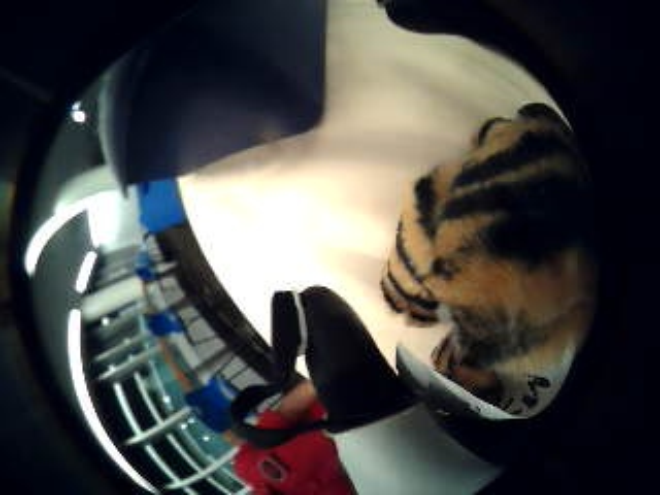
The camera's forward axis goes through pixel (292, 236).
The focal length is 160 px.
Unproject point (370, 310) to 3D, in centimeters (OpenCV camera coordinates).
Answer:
(5.4, 5.2, 10.0)

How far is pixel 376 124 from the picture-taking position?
0.233ft

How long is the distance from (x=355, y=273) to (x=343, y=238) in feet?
0.082

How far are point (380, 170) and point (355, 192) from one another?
1.9cm

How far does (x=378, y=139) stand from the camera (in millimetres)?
73

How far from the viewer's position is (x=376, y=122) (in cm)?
7.1

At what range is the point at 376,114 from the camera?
0.069m

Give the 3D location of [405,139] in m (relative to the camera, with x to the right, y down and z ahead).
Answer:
(0.060, -0.052, 0.065)

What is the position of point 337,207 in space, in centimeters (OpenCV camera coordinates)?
(2.7, -1.9, 9.7)

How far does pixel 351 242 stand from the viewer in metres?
0.097

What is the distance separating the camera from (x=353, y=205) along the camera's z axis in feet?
0.298

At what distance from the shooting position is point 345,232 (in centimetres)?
9.8

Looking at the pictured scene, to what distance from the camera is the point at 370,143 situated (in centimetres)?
7.6

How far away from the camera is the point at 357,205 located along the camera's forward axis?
0.090 metres

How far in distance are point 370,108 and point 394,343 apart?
0.160m

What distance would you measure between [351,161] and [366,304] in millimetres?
94
